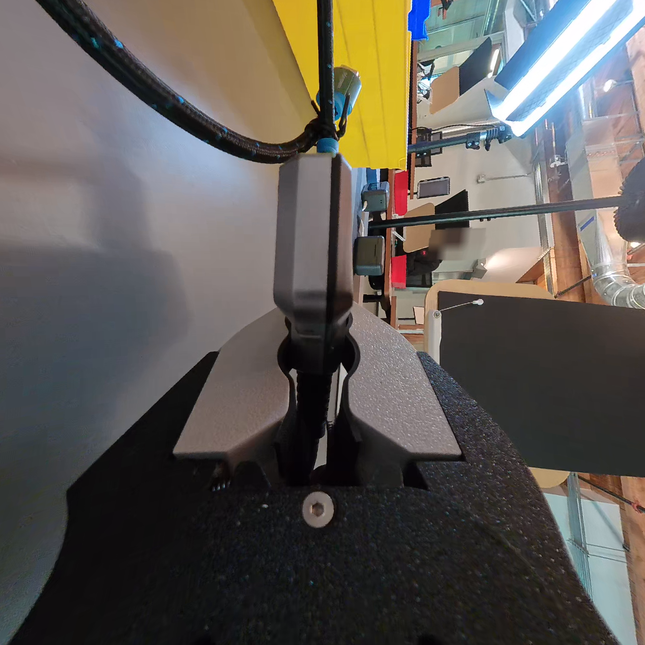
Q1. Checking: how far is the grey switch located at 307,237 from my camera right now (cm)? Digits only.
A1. 6.7

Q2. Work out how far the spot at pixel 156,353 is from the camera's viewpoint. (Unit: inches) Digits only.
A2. 4.8

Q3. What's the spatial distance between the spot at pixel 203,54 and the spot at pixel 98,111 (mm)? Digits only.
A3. 84

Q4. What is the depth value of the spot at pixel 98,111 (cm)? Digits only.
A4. 9.7

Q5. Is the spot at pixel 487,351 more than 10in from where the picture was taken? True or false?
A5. true

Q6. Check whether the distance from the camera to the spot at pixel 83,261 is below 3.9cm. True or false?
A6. false

